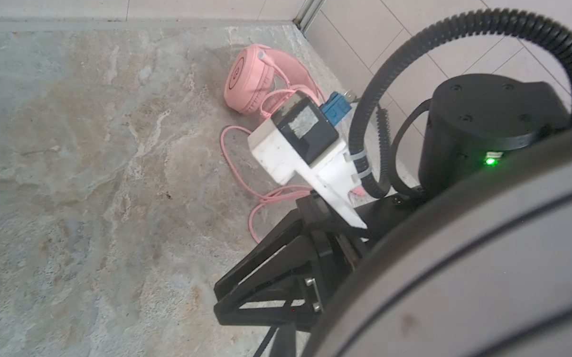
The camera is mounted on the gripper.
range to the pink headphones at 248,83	46.8 cm.
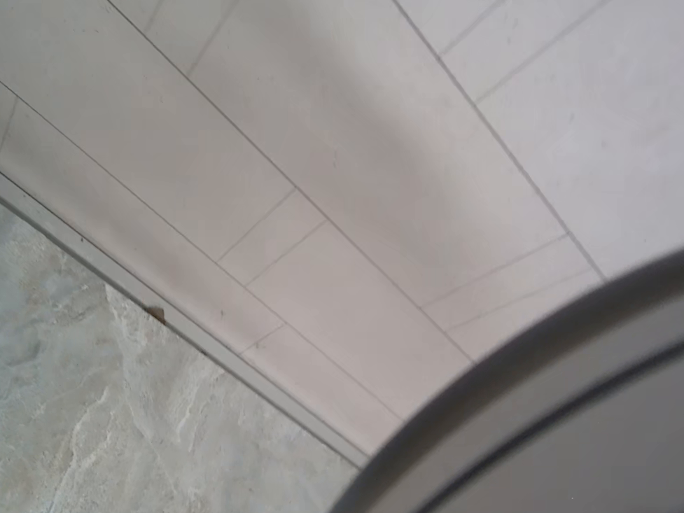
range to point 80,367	37.5 cm.
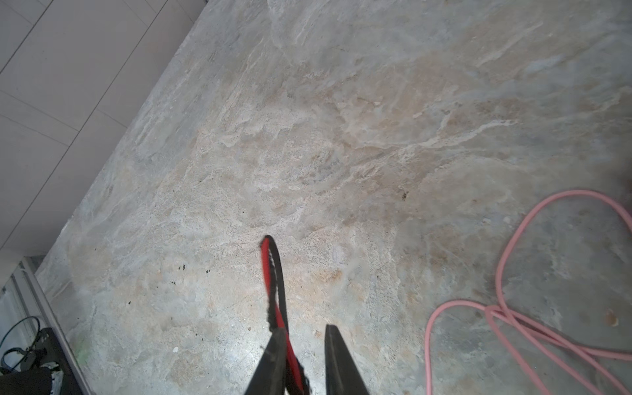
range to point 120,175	46.0 cm.
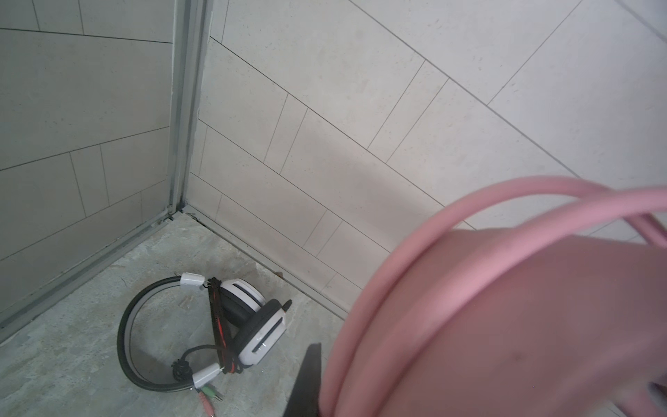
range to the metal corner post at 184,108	41.0 cm.
